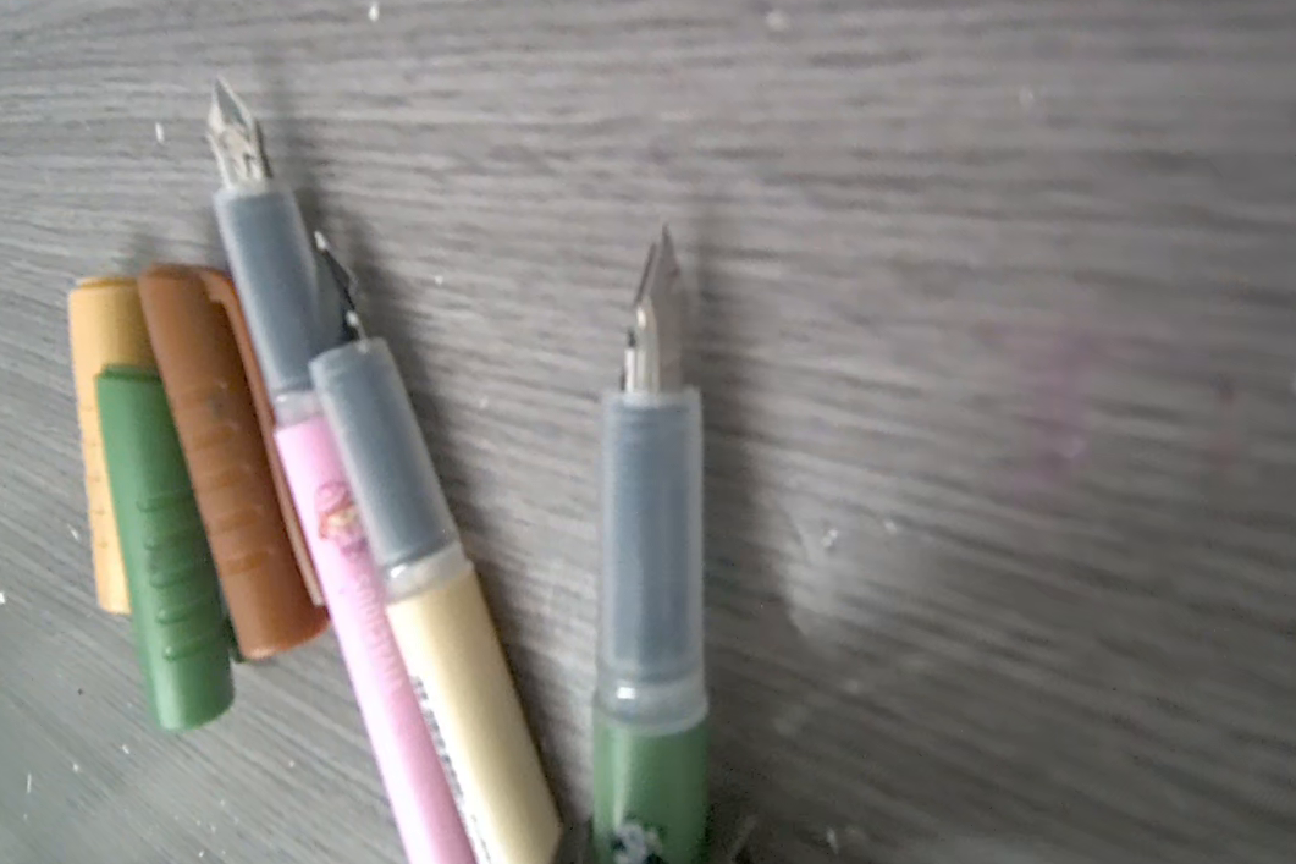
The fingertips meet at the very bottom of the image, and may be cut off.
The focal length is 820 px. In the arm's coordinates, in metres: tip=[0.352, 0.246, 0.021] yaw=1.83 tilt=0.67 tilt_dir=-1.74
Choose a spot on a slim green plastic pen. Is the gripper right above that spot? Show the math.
Slim green plastic pen: at (650, 765)
Going straight down, the gripper lands at: (679, 826)
Offset right in the image ≈ 0.006 m (measured parallel to the ground, though from here the point appears left of the landing spot)
Offset up in the image ≈ 0.018 m
Image right, in the arm's axes = (cos(yaw), sin(yaw)) = (cos(1.83), sin(1.83)) = (-0.256, 0.967)
Image up, in the arm's axes = (-sin(yaw), cos(yaw)) = (-0.967, -0.256)
Move = offset right * image right + offset up * image up = 0.006 * (-0.256, 0.967) + 0.018 * (-0.967, -0.256) = (-0.019, 0.001) m
Goal = tip + move = (0.352, 0.246) + (-0.019, 0.001) = (0.333, 0.247) m
Distance to move = sqrt((-0.019)^2 + 0.001^2) = 0.019 m
Lined up (within 0.02 m)? 0.019 < 0.02, so yes
